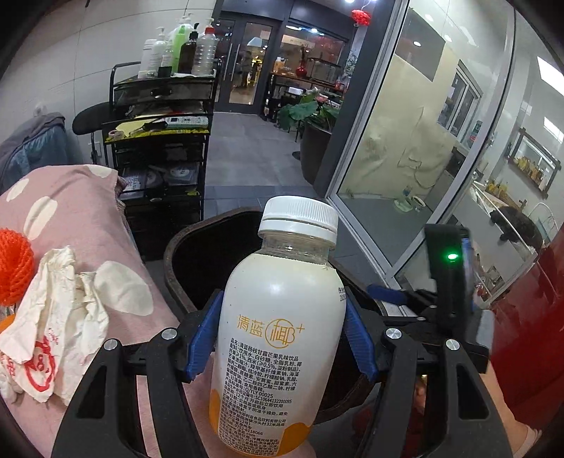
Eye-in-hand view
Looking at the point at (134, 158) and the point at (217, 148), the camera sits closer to the point at (134, 158).
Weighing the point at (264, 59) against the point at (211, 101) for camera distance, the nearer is the point at (211, 101).
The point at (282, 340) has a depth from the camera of eight centimetres.
